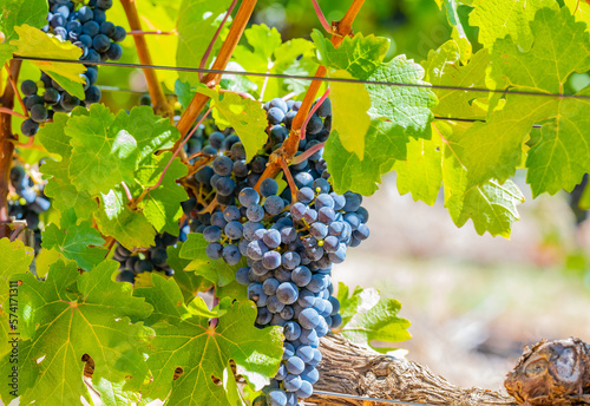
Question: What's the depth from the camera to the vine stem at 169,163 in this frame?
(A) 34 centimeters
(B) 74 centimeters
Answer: B

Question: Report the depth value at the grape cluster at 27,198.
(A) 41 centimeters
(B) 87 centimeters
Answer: B

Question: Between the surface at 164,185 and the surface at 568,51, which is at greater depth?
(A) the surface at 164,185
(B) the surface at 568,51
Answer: A

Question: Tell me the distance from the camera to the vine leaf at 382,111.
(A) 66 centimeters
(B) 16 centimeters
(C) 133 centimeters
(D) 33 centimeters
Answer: A

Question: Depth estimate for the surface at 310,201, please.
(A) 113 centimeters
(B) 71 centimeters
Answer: B

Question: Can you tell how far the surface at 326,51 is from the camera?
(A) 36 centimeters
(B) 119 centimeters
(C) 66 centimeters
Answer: C

